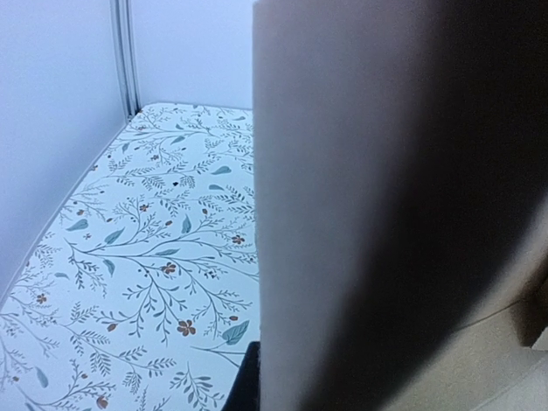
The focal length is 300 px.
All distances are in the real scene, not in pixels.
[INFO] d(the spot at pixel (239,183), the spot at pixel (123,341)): 0.269 m
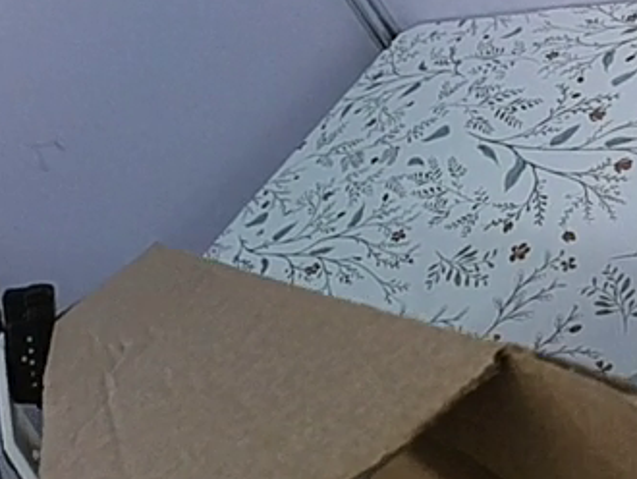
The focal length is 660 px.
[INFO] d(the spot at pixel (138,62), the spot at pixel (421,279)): 0.432 m
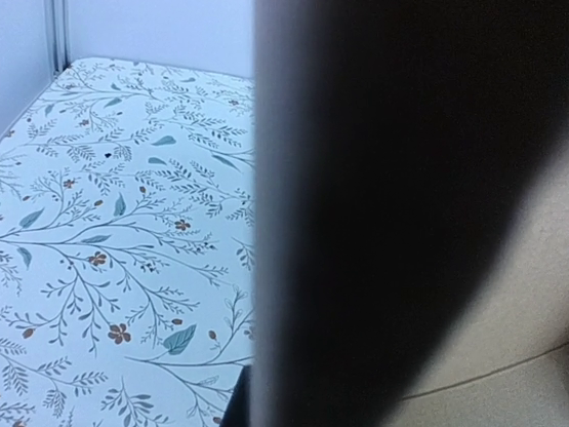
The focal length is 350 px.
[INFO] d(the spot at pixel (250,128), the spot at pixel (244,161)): 0.072 m
